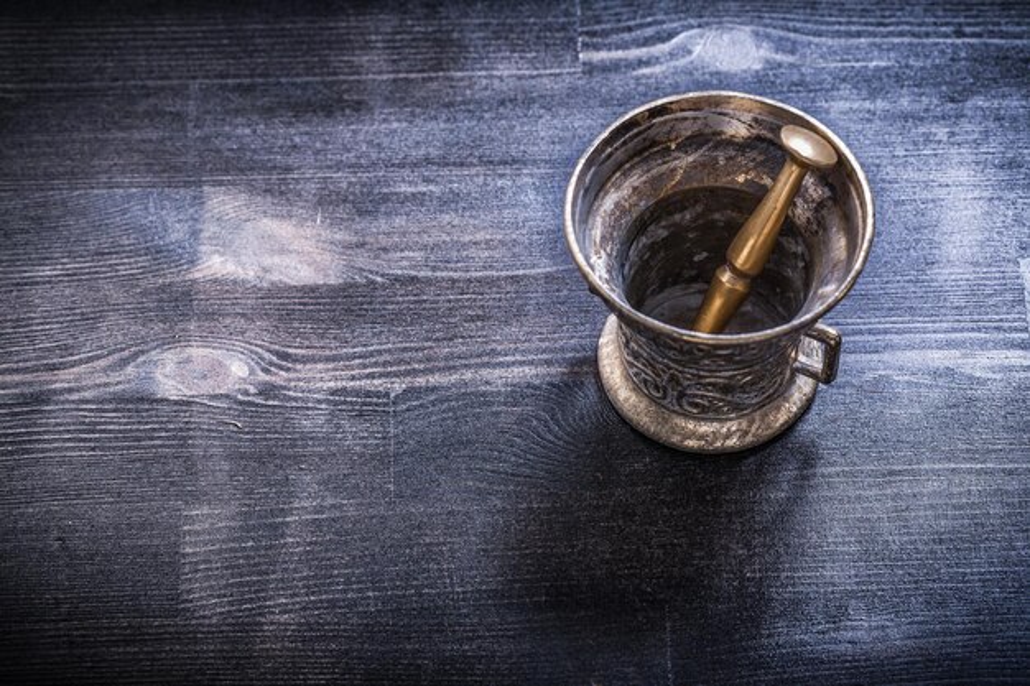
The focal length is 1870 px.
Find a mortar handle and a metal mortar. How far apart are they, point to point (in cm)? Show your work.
Mortar handle: at (826, 356), depth ≈ 79.3 cm
Metal mortar: at (680, 247), depth ≈ 82.2 cm
Gap across the image ≈ 7.6 cm
Depth gap = 82.2 − 79.3 = 2.9 cm
Straight-line distance = √(gap across the image² + depth gap²) = √(7.6² + 2.9²) = 8.1 cm
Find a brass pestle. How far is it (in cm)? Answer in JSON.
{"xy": [762, 229], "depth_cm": 75.9}
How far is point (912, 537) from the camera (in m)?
0.823
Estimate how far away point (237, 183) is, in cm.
90.3
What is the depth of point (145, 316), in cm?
88.1
